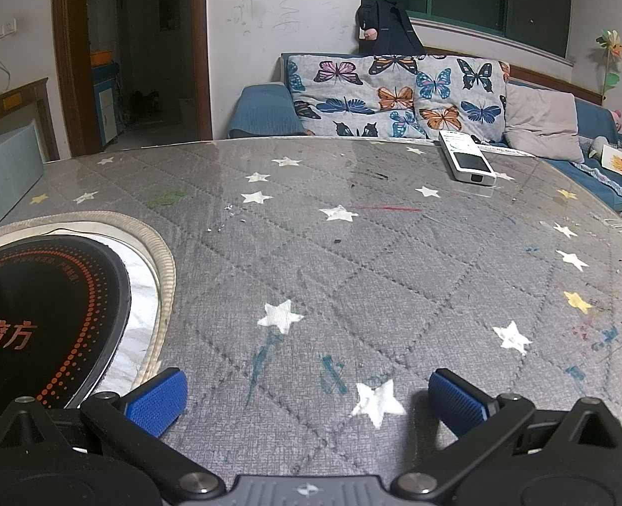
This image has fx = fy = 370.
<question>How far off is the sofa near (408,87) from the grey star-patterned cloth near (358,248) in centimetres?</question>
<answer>165.8cm</answer>
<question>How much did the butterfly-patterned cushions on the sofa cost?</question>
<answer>I can't tell their price from the photo.</answer>
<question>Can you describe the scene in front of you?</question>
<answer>A grey quilted cloth with white and yellow stars covers the surface in front of you, with a round black panel on the left and a white handheld device near the far edge. Beyond it is a blue sofa with butterfly-patterned covering and a plain light cushion. A doorway with a brown frame opens into another room at the back left.</answer>
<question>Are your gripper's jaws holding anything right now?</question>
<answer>No, they're empty.</answer>
